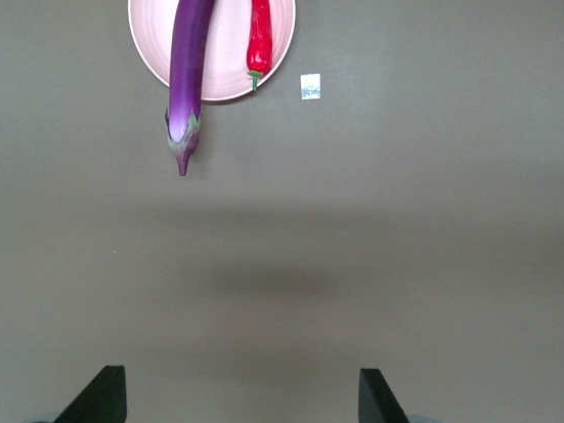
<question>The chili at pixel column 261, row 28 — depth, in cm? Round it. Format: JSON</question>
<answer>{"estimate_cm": 47}</answer>
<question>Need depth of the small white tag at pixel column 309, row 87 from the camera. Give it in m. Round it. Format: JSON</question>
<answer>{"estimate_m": 0.51}</answer>
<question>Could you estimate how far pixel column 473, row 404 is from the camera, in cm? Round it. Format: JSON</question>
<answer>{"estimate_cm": 59}</answer>
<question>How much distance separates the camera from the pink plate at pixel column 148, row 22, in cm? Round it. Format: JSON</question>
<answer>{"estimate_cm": 49}</answer>
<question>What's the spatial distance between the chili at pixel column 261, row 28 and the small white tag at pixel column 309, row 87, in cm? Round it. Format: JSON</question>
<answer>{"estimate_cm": 9}</answer>
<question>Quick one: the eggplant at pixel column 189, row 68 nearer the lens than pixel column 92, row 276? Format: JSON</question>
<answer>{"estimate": true}</answer>
